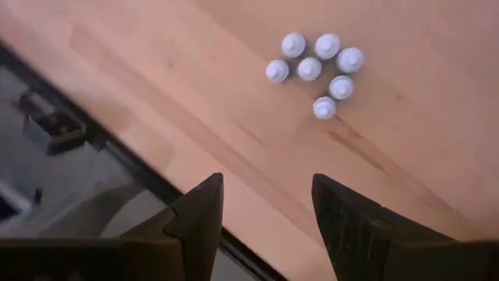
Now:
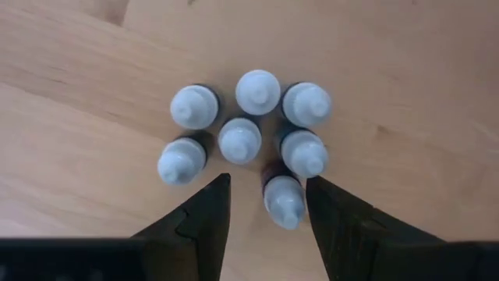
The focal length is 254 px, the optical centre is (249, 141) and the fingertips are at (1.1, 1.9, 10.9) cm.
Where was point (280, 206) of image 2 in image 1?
[319, 108]
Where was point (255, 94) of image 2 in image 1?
[324, 44]
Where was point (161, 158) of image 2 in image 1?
[270, 64]
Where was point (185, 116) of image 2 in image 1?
[287, 46]
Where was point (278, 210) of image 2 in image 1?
[316, 108]
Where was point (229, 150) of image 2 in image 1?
[303, 69]
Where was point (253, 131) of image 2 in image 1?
[317, 65]
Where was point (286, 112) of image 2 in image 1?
[338, 60]
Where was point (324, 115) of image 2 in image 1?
[356, 66]
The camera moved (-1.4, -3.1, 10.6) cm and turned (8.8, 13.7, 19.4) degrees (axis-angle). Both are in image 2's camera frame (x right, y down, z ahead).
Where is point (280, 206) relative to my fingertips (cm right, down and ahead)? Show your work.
Match in image 1: (319, 108)
Lens distortion: small
Corrected for the turn = (319, 108) rotated by (-8.8, -13.7, -19.4) degrees = (249, 137)
Disparity in y = 137 - 206 = -69 px
Pixels from centre = 137 - 141 = -4 px
Depth = (focal length × move down - pixels from centre × move ahead) / disparity = (254 × (-3.1) - (-4) × 10.6) / (-69) = (-787.4 - (-42.4)) / (-69) = -745 / (-69) = 10.8 cm
Right of the camera = (x - centre x) × depth / focal length = (280 - 249) × 10.8 / 254 = 1.3 cm
Down from the camera = (y - centre y) × depth / focal length = (206 - 141) × 10.8 / 254 = 2.8 cm
From the fingertips = (right, down, depth) - fingertips = (1.3, 2.8, 10.8) - (1.1, 1.9, 10.9) = (0.2, 0.9, -0.1) cm
Would closing now pinch that exact spot? yes
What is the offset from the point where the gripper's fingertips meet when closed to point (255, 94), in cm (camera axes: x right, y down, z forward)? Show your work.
Match in image 1: (324, 44)
Lens distortion: small
Corrected for the turn = (324, 44) rotated by (-8.8, -13.7, -19.4) degrees = (233, 80)
Disparity in x = 233 - 255 = -22 px
Pixels from centre = 233 - 249 = -16 px
Depth = (focal length × move right - pixels from centre × move ahead) / disparity = (254 × (-1.4) - (-16) × 10.6) / (-22) = (-355.6 - (-169.6)) / (-22) = -186 / (-22) = 8.5 cm
Right of the camera = (x - centre x) × depth / focal length = (255 - 249) × 8.5 / 254 = 0.2 cm
Down from the camera = (y - centre y) × depth / focal length = (94 - 141) × 8.5 / 254 = -1.6 cm
From the fingertips = (right, down, depth) - fingertips = (0.2, -1.6, 8.5) - (1.1, 1.9, 10.9) = (-0.9, -3.5, -2.4) cm
Would closing now pinch that exact spot? no
